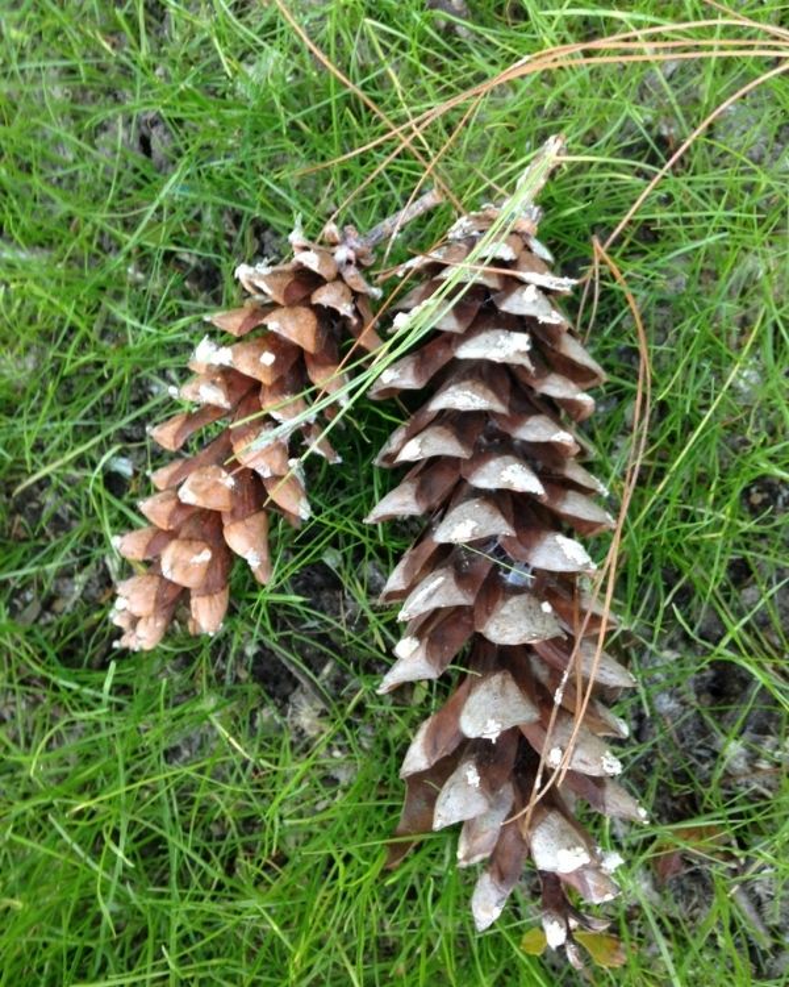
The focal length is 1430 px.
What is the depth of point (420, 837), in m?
0.314
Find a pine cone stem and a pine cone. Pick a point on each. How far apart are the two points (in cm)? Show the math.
Pine cone stem: pixel (400, 219), depth ~ 30.5 cm
Pine cone: pixel (505, 577), depth ~ 28.9 cm
Difference across the image ~ 7.8 cm
Depth difference = 30.5 - 28.9 = 1.6 cm
Straight-line distance = sqrt(difference across the image**2 + depth difference**2) = sqrt(7.8**2 + 1.6**2) = 8.0 cm
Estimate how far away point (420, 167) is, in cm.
32.4
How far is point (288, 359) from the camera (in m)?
0.298
